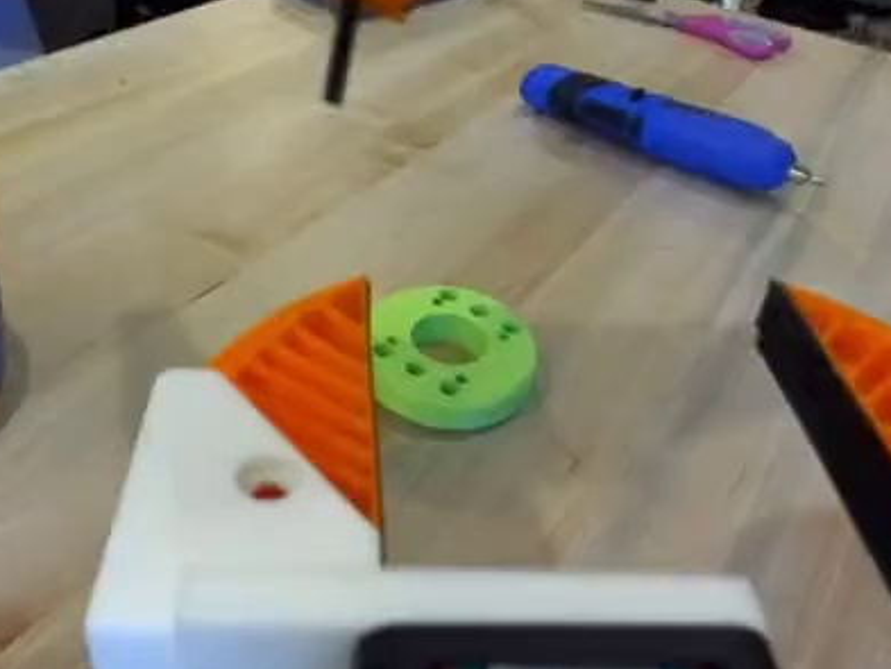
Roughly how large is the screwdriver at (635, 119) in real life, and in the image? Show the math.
Actual size ≈ 23.5 cm
Opposite edges: (523, 82), (824, 183)
Size in the image = √((824 − 523)² + (183 − 82)²) = 317 px
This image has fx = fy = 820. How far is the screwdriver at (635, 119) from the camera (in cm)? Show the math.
Distance from the camera = focal length × actual size / size in the image = 820 × 23.5 / 317 = 60.8 cm
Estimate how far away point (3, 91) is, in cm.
61.6
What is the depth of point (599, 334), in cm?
45.1
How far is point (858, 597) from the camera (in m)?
0.332
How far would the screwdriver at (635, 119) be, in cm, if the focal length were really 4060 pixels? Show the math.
Distance from the camera = focal length × actual size / size in the image = 4060 × 23.5 / 317 = 301.0 cm
